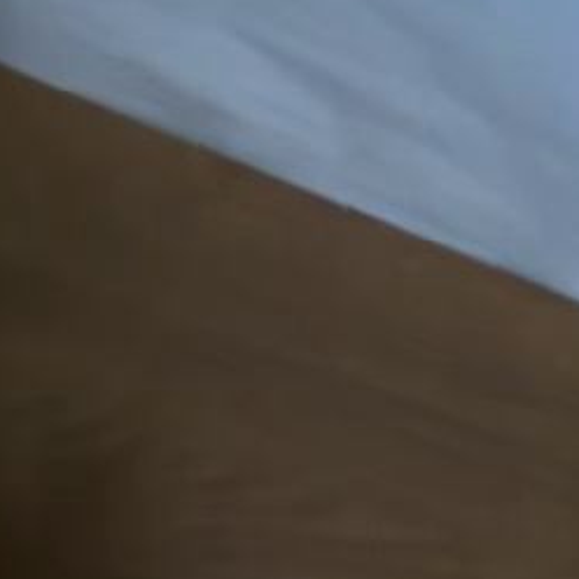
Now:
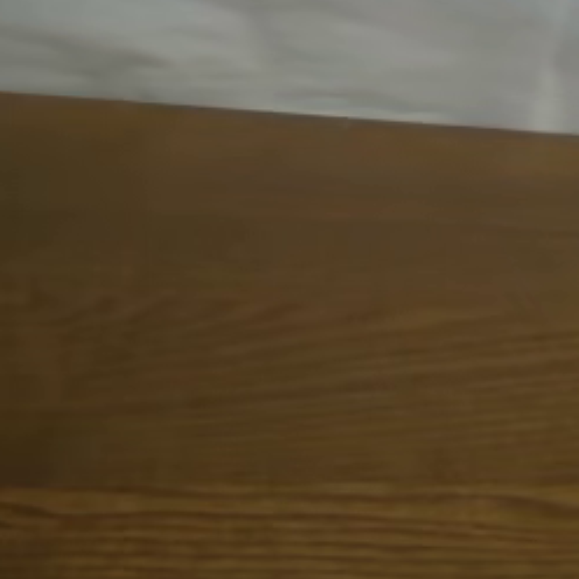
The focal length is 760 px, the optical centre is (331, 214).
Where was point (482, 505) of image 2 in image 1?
out of view
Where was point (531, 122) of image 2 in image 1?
[573, 288]
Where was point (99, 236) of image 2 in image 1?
[117, 330]
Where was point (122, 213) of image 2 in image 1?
[148, 304]
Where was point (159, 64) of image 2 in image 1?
[240, 125]
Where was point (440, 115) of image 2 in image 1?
[488, 253]
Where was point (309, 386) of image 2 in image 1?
[237, 576]
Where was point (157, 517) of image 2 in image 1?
out of view
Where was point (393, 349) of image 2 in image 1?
[326, 554]
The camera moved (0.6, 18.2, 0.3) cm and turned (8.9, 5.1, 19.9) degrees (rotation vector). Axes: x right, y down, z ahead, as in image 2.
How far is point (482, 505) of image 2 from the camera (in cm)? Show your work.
In image 1: out of view, so can't triangulate
Estimated depth ~ 31.2 cm
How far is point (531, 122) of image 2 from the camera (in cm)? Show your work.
In image 1: (573, 288)
Lens distortion: small
With the camera's turn undone = (573, 288) rotated by (-8.9, -5.1, -19.9) degrees = (536, 328)
Shift in y = 328 - 122 = 206 px
Pixels from centre = 328 - 214 = 114 px
Depth = (focal length * move down - pixels from centre * move ahead) / shift = (760 * 18.2 - 114 * 0.3) / 206 = (13832 - 34.2) / 206 = 13797.8 / 206 = 67.0 cm
